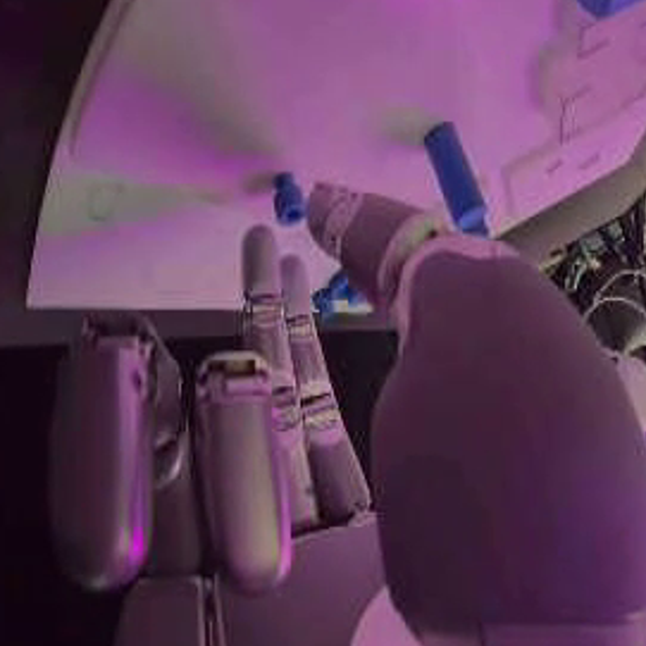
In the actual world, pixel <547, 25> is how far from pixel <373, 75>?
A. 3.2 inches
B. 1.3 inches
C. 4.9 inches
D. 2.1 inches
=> A.
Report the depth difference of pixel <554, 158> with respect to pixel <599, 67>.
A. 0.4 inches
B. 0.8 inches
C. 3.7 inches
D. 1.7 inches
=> C.
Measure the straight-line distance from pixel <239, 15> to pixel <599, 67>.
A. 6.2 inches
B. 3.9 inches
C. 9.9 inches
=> A.
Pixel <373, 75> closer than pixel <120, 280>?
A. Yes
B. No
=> A.
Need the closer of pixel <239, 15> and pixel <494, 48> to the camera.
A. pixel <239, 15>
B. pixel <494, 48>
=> A.
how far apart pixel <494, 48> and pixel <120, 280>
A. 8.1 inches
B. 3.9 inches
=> A.
